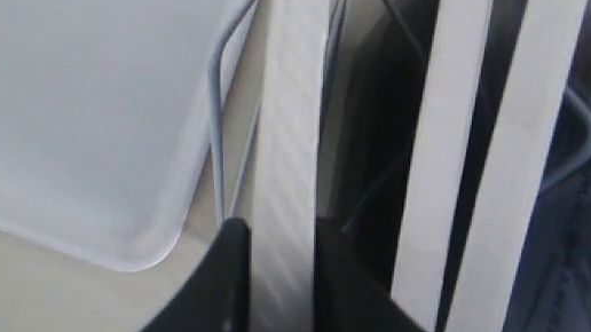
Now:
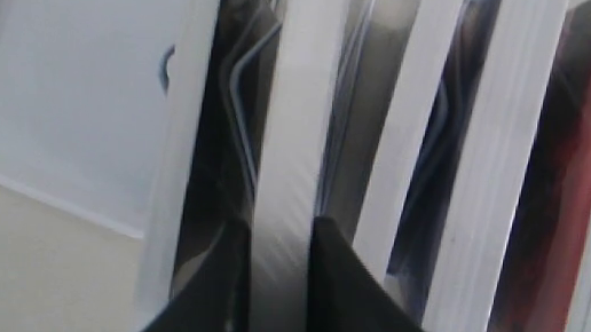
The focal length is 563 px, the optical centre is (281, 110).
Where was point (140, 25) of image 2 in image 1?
[115, 21]
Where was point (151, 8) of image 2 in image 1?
[128, 0]
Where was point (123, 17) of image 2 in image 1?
[94, 11]
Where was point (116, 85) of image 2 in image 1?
[89, 91]
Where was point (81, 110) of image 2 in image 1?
[48, 122]
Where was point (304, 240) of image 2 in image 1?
moved
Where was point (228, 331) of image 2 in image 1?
on the gripper
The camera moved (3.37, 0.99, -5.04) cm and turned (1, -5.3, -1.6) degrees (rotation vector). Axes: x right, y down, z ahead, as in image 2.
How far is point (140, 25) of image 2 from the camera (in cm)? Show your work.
Match in image 1: (115, 21)
Lens distortion: small
With the camera's turn undone = (115, 21) rotated by (-1, 5.3, 1.6) degrees = (173, 29)
Parallax in x = 173 - 140 = 33 px
Pixels from centre = 173 - 281 = -108 px
Depth = (focal length * move right - pixels from centre * move ahead) / parallax = (563 * 3.37 - (-108) * (-5.04)) / 33 = (1897.31 - 544.32) / 33 = 1352.99 / 33 = 41.0 cm
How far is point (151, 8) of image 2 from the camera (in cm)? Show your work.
Match in image 1: (128, 0)
Lens distortion: small
With the camera's turn undone = (128, 0) rotated by (-1, 5.3, 1.6) degrees = (186, 9)
Parallax in x = 186 - 151 = 35 px
Pixels from centre = 186 - 281 = -95 px
Depth = (focal length * move right - pixels from centre * move ahead) / parallax = (563 * 3.37 - (-95) * (-5.04)) / 35 = (1897.31 - 478.8) / 35 = 1418.51 / 35 = 40.5 cm
